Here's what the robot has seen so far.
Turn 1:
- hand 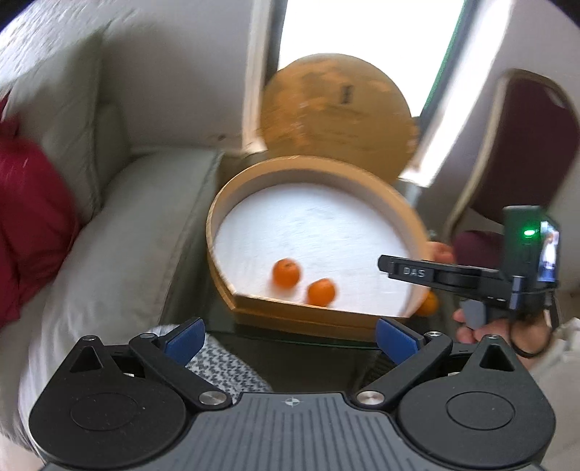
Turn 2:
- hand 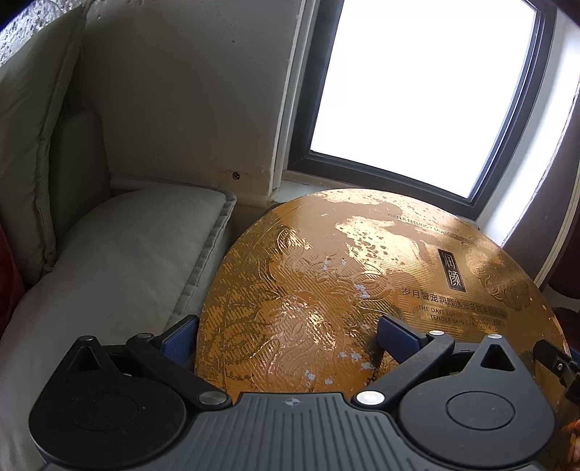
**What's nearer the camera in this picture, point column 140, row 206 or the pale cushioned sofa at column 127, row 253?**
The pale cushioned sofa at column 127, row 253

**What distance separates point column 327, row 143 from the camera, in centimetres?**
Roughly 53.5 centimetres

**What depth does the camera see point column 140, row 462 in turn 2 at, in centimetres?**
Roughly 3.4 centimetres

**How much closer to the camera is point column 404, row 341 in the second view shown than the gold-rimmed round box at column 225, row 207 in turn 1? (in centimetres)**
35.6 centimetres

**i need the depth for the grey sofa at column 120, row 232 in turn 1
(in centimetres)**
Roughly 42.1 centimetres

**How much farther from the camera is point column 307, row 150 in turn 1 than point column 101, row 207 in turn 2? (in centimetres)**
14.1 centimetres

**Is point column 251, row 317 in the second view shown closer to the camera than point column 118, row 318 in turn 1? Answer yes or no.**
Yes

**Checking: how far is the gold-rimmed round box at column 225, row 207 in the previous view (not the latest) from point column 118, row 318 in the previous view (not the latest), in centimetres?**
Roughly 26.4 centimetres

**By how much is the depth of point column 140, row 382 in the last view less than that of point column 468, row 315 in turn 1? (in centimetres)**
14.6 centimetres

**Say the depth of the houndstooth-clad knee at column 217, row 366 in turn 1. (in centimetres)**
Roughly 27.9 centimetres

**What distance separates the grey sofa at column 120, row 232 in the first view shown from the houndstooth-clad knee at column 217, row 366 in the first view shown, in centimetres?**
Roughly 31.8 centimetres

